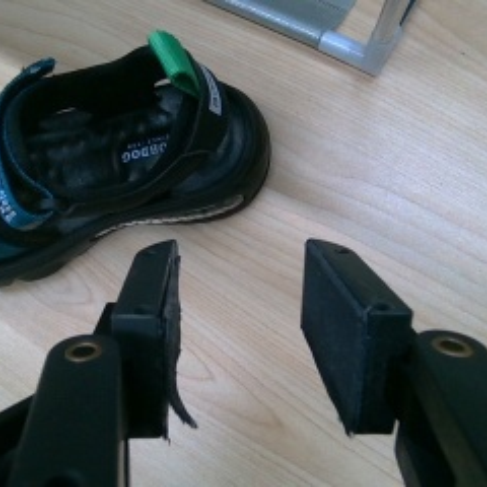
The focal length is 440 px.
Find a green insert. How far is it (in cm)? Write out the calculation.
Location: (173, 55)
Opposite edges: (158, 31), (195, 97)
Span in the image = sqrt((195 - 158)^2 + (97 - 31)^2) = 76 px
True span ≈ 2.4 cm
Distance = focal length * true span / span in the image = 440 * 2.4 / 76 = 13.9 cm
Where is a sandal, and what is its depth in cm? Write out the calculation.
Location: (118, 145)
Opposite edges: (41, 62), (99, 235)
Span in the image = sqrt((99 - 41)^2 + (235 - 62)^2) = 182 px
True span ≈ 8.2 cm
Distance = focal length * true span / span in the image = 440 * 8.2 / 182 = 19.8 cm
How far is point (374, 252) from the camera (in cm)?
21.9
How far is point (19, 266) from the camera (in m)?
0.217
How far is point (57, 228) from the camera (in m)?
0.214
